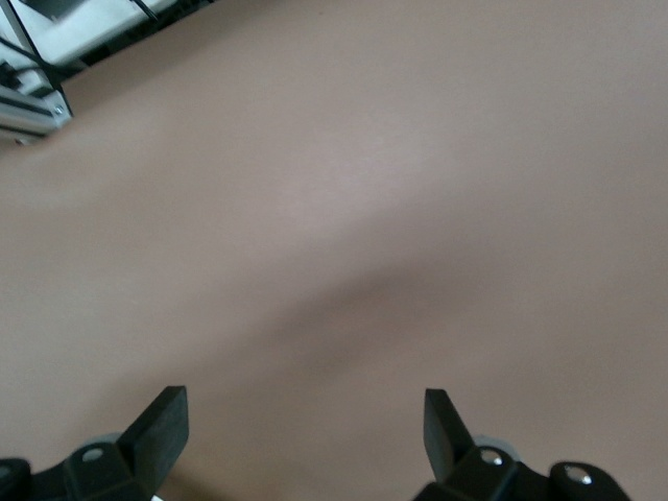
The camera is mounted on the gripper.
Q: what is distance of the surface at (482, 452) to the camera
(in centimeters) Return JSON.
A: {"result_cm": 10.6}
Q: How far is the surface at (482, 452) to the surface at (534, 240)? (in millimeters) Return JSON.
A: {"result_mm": 422}
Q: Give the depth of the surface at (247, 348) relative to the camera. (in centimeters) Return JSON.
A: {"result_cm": 51.3}
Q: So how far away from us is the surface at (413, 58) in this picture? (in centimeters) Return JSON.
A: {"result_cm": 45.9}
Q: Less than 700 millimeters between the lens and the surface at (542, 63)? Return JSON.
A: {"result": true}
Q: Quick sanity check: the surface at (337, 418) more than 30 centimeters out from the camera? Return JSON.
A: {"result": true}
